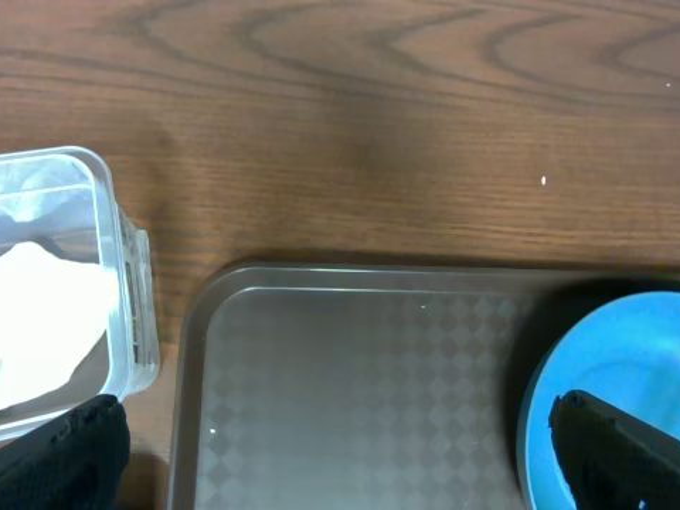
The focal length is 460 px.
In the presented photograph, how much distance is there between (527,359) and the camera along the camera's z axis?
0.320 meters

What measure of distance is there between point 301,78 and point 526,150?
18.7cm

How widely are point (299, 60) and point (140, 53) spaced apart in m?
0.123

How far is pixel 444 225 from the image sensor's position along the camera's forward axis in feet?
1.122

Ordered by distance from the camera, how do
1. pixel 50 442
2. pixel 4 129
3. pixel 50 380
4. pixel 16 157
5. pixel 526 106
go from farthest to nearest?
pixel 526 106 > pixel 4 129 > pixel 50 380 > pixel 16 157 > pixel 50 442

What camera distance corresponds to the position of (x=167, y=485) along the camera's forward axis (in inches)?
10.98

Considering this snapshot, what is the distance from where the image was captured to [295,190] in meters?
0.338

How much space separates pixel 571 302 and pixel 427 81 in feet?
0.670

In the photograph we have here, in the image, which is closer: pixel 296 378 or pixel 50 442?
pixel 50 442

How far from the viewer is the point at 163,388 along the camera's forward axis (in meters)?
0.293

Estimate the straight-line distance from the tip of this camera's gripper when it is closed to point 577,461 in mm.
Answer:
47

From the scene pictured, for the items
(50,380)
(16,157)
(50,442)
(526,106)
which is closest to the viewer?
(50,442)

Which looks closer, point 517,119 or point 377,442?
point 377,442

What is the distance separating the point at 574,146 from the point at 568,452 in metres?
0.342

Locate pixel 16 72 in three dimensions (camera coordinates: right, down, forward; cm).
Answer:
(-24.4, -13.7, 34.1)

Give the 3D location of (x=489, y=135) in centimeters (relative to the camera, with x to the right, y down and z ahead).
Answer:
(11.9, -9.5, 36.5)

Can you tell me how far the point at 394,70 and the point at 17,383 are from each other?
344 mm

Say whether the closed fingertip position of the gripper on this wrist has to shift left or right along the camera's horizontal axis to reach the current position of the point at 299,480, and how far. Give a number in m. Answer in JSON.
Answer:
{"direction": "left", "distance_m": 0.024}

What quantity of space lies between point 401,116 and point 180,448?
0.282m

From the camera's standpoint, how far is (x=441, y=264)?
334 millimetres

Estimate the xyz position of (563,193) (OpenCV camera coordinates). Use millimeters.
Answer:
(174, -48, 358)

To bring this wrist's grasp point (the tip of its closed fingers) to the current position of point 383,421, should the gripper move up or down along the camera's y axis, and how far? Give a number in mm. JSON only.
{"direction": "down", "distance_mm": 75}

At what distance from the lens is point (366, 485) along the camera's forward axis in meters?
0.290

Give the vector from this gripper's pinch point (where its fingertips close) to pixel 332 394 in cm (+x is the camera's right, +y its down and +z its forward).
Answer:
(-0.3, 5.8, 20.7)

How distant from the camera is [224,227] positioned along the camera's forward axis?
0.326m

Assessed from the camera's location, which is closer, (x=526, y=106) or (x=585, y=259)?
(x=585, y=259)

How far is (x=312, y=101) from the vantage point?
358 mm
